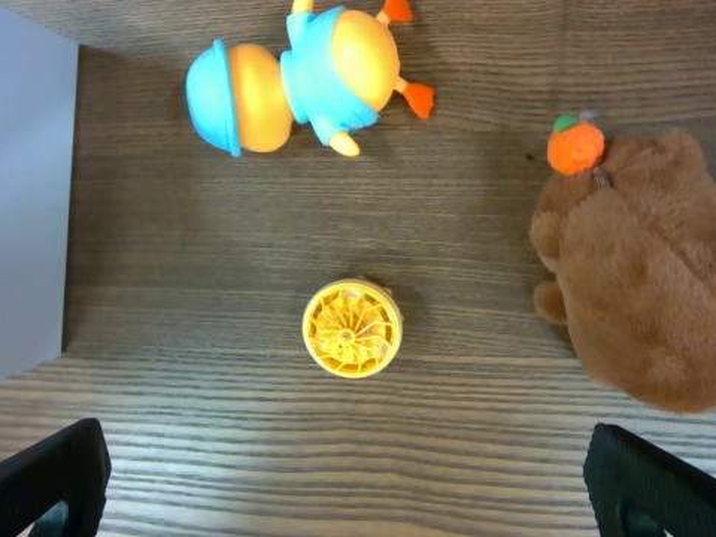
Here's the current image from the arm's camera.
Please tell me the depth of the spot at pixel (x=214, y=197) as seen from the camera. Maybe 27.5 centimetres.
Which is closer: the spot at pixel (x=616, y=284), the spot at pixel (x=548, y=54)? I'd say the spot at pixel (x=616, y=284).
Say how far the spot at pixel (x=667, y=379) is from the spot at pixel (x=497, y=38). Best guess: 17.5 centimetres.
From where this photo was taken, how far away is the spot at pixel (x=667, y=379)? It's about 17.9 centimetres away.
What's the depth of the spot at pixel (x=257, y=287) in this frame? Depth: 27.8 centimetres.
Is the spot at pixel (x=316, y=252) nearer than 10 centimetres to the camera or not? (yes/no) no
